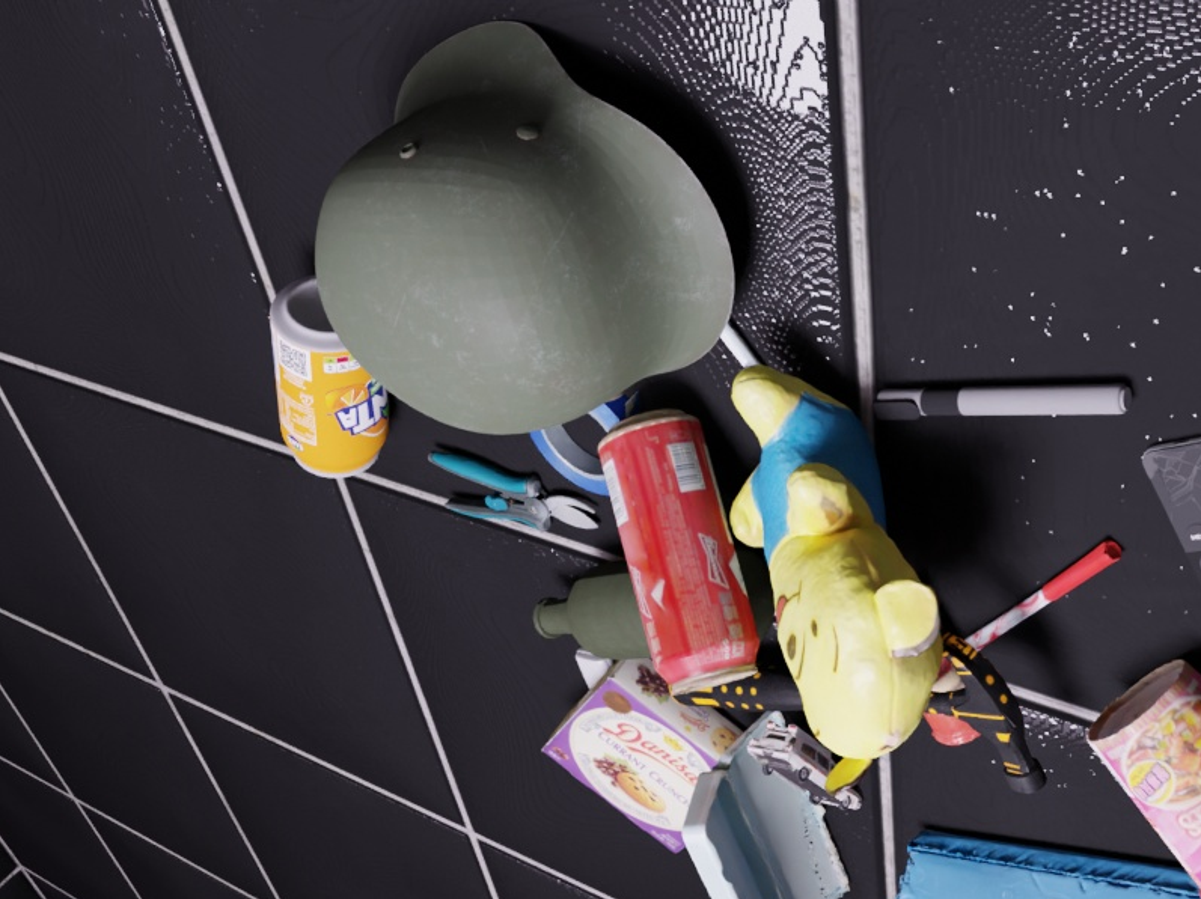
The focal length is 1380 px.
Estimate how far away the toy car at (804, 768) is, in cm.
100.9
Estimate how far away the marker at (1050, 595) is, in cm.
80.7
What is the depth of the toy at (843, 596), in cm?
76.8
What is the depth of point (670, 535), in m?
0.82
